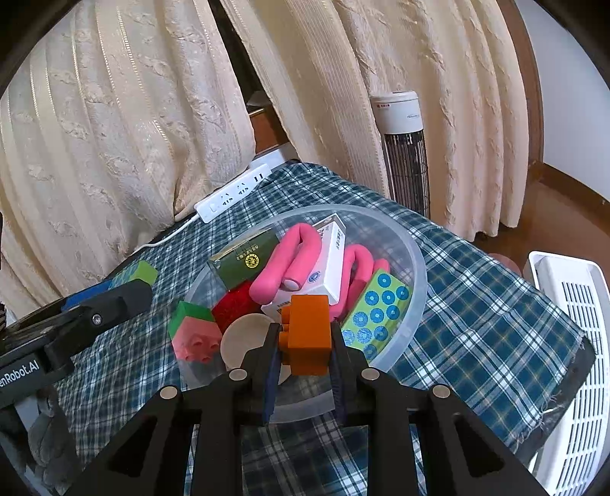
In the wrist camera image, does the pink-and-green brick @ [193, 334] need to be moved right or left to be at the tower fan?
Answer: Right
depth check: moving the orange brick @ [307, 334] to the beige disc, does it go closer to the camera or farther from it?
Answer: Farther
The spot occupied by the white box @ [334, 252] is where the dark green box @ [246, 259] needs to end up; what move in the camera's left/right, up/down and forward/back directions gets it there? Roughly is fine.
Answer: Right by 3 inches / up by 0 inches / back by 1 inch
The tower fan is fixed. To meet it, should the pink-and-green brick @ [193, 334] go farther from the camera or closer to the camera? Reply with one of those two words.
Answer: Farther
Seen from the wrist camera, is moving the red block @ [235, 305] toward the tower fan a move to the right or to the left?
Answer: Right
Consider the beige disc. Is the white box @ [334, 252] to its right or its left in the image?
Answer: Right
